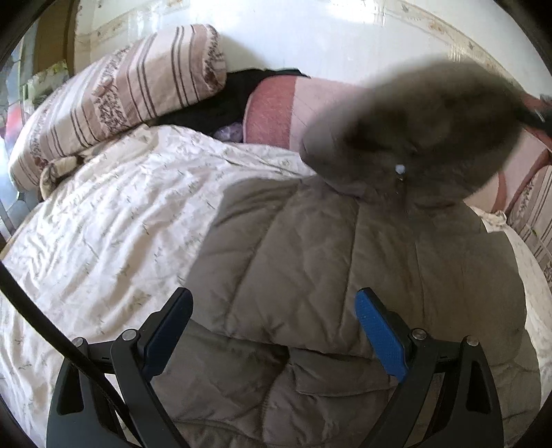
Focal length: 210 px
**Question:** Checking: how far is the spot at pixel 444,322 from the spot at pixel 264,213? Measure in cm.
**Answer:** ~19.0 cm

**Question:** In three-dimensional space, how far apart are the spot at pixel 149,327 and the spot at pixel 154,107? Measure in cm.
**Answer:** ~48.8 cm

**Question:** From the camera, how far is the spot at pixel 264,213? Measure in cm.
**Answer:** ~19.5 cm

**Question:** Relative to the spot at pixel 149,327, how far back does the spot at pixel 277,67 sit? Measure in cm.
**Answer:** ~45.8 cm

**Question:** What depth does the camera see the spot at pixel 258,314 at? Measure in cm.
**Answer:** ~13.3 cm

